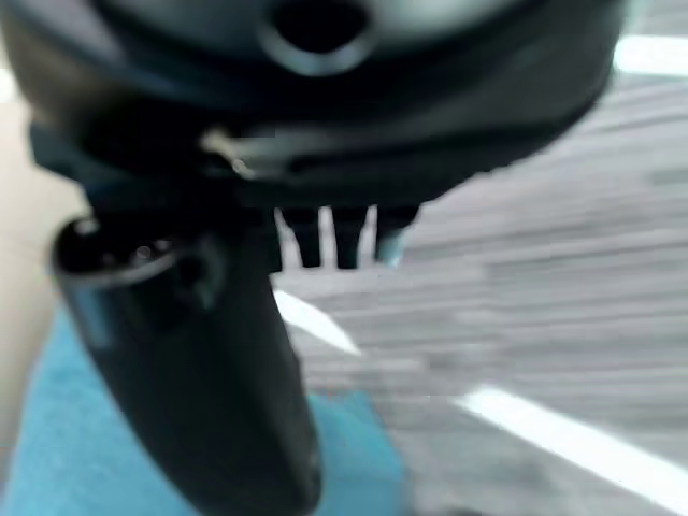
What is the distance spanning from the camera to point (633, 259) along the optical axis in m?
0.47

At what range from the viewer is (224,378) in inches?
2.94

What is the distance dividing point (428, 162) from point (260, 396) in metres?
0.07

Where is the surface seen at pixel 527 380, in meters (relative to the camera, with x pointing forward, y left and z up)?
(0.431, -0.244, -0.147)

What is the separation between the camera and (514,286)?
49.6 centimetres

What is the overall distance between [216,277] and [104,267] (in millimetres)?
21

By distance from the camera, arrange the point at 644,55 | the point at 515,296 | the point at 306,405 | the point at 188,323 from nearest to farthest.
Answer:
the point at 188,323, the point at 306,405, the point at 515,296, the point at 644,55

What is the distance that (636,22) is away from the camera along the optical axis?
2.261 feet

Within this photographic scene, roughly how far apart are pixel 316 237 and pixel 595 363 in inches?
18.27

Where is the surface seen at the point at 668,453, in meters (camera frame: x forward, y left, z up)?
(0.352, -0.360, -0.204)

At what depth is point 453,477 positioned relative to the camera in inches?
15.79

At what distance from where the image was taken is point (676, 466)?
0.34 metres

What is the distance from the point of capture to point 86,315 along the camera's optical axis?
59 mm

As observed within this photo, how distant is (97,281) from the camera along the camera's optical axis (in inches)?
2.22

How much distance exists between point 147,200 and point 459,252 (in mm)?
542

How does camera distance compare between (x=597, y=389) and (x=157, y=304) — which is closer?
(x=157, y=304)

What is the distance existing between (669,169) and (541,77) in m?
0.70

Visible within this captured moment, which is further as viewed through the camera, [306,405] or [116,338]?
[306,405]

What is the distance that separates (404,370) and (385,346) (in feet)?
0.15

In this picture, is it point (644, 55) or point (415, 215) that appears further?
point (644, 55)

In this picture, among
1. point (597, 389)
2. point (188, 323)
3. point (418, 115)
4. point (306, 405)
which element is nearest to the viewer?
point (418, 115)

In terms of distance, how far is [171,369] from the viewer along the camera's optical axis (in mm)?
68

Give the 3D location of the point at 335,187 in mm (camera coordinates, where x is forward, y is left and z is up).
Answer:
(57, 1, 14)
